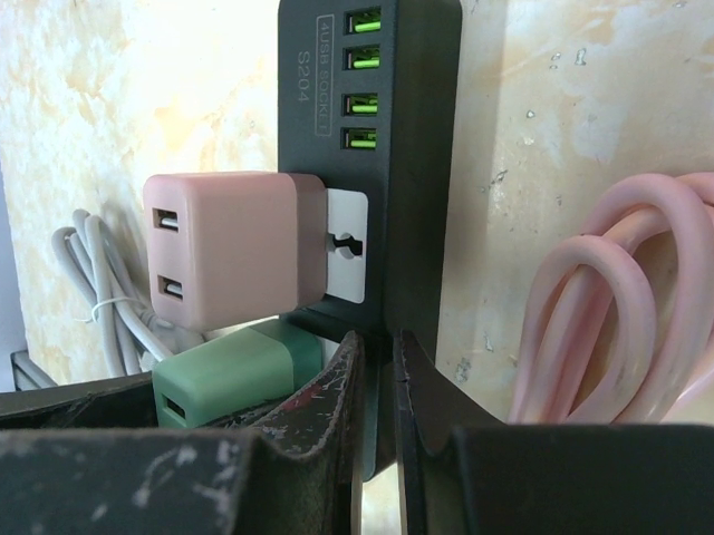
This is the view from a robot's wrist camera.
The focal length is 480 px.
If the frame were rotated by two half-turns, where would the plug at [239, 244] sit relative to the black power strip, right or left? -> left
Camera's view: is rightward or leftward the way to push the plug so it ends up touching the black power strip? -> rightward
